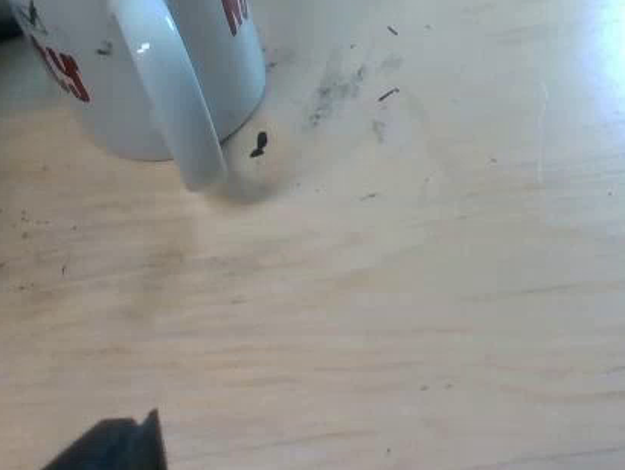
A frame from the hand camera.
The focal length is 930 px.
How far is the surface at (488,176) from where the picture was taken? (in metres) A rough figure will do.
0.35 m.
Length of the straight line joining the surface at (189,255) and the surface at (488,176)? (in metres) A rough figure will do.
0.12 m.
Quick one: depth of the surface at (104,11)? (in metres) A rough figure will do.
0.32 m.
